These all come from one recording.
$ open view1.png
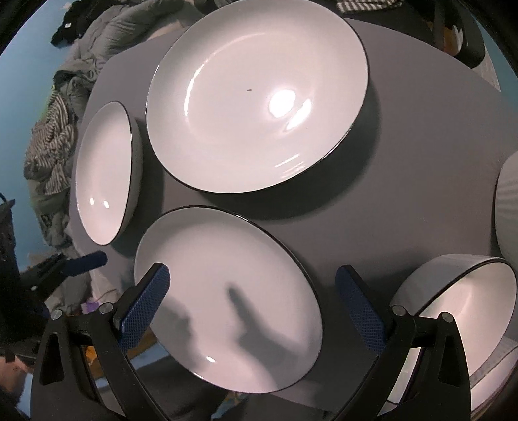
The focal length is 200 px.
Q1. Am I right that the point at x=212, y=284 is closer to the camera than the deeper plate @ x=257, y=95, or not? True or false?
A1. False

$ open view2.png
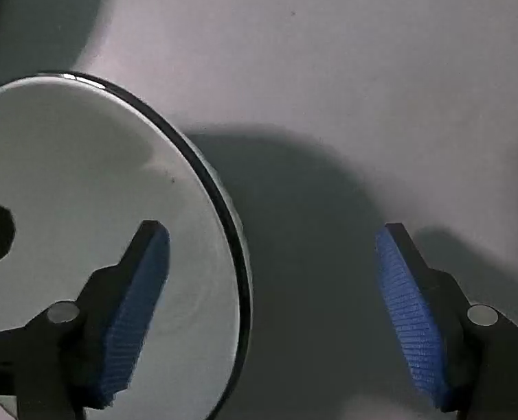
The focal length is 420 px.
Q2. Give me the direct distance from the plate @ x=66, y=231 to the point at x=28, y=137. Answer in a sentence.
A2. Going straight from the plate @ x=66, y=231 to the point at x=28, y=137 covers 1.7 in.

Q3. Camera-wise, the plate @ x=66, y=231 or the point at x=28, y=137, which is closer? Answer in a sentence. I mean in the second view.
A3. Looking at the plate @ x=66, y=231 and the point at x=28, y=137, the camera sits closer to the point at x=28, y=137.

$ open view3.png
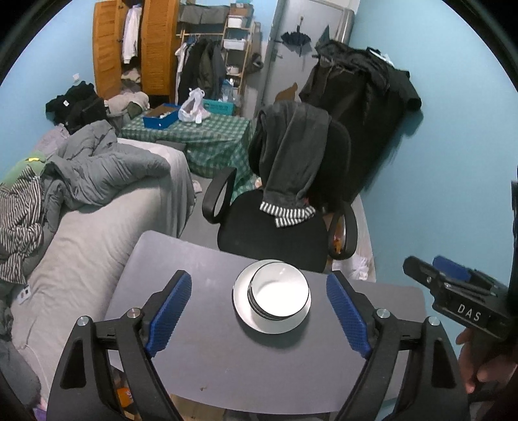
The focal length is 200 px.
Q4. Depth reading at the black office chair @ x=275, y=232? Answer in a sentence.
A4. The black office chair @ x=275, y=232 is at a depth of 33.0 in.

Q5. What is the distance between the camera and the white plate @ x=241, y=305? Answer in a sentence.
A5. From the lens, the white plate @ x=241, y=305 is about 14.9 in away.

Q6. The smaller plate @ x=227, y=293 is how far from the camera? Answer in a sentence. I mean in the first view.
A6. The scene depth at the smaller plate @ x=227, y=293 is 6.4 in.

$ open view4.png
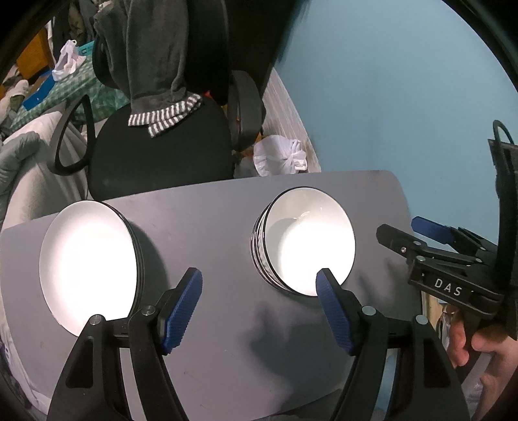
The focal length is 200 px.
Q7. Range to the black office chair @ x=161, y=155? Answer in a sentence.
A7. From the lens, the black office chair @ x=161, y=155 is about 19.8 in away.

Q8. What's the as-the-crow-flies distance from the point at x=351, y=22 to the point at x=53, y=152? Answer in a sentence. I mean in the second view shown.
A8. As the crow flies, the point at x=351, y=22 to the point at x=53, y=152 is 4.7 in.

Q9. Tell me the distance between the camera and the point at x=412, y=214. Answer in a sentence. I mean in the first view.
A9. In camera coordinates, the point at x=412, y=214 has a depth of 4.3 in.

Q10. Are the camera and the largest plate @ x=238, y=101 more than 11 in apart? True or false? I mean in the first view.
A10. False

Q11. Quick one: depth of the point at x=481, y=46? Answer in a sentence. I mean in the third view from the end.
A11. The z-distance from the camera to the point at x=481, y=46 is 5.3 in.

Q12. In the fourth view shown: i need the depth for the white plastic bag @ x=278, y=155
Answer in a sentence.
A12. The picture puts the white plastic bag @ x=278, y=155 at a depth of 28.0 in.

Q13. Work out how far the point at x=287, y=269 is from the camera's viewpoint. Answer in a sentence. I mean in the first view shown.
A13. The point at x=287, y=269 appears at a camera distance of 5.4 in.

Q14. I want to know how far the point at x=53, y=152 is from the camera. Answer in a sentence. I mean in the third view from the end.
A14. From the lens, the point at x=53, y=152 is about 5.4 in away.

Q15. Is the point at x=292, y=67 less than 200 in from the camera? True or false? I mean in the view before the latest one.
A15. True

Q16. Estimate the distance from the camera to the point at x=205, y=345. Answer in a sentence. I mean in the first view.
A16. The distance between the camera and the point at x=205, y=345 comes out to 6.8 in.

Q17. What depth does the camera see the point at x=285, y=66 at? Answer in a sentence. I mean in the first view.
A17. Relative to the camera, the point at x=285, y=66 sits at a depth of 4.7 in.

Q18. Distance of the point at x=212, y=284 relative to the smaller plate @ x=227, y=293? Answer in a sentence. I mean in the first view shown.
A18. The point at x=212, y=284 lies at a distance from the smaller plate @ x=227, y=293 of about 0.6 in.

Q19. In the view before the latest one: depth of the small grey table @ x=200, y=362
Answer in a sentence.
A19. The range from the camera to the small grey table @ x=200, y=362 is 12.9 in.

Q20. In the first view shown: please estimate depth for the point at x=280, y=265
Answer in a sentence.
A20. Seen from the camera, the point at x=280, y=265 lies at a depth of 5.5 in.

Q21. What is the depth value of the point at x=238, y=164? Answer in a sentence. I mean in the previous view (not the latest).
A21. In camera coordinates, the point at x=238, y=164 has a depth of 57.7 in.

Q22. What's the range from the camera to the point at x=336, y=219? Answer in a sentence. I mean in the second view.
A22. In camera coordinates, the point at x=336, y=219 has a depth of 6.0 in.

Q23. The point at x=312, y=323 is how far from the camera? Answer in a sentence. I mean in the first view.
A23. The depth of the point at x=312, y=323 is 5.3 in.

